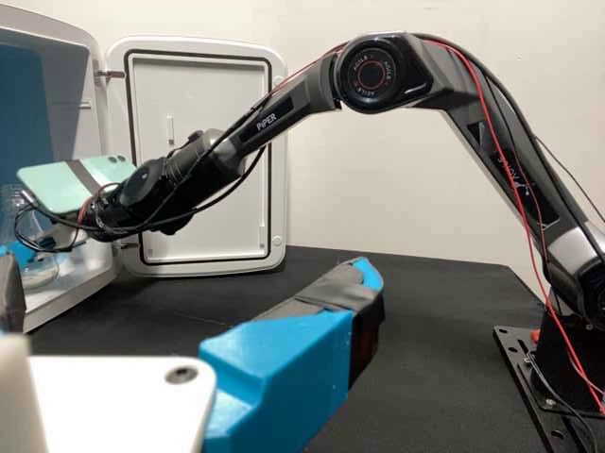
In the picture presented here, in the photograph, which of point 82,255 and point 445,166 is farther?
point 445,166

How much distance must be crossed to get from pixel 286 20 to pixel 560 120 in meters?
0.518

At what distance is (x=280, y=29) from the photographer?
776 mm

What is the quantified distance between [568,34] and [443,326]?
1.797ft

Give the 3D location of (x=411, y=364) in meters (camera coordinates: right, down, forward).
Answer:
(0.126, 0.155, 0.482)

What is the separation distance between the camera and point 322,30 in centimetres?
76.8

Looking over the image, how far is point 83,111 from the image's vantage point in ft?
1.982

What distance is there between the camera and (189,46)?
0.606 meters

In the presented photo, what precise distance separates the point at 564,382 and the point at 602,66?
596 millimetres

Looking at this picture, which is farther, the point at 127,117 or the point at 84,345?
the point at 127,117

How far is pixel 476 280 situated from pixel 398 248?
0.548 feet

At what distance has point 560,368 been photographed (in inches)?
15.85

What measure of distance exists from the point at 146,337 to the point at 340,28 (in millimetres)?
607

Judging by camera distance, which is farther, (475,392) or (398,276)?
(398,276)

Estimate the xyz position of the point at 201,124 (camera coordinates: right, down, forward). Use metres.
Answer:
(-0.149, -0.158, 0.642)

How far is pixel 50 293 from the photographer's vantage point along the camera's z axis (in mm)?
560

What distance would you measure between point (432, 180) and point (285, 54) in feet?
1.192

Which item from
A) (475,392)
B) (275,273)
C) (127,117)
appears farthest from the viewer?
(275,273)

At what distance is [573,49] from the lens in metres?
0.728

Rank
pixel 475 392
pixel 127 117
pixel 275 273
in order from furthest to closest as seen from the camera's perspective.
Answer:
pixel 275 273
pixel 127 117
pixel 475 392

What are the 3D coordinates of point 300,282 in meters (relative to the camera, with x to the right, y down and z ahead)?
(0.000, 0.091, 0.696)

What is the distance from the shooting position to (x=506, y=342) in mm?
521

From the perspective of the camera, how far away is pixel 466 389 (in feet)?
1.455
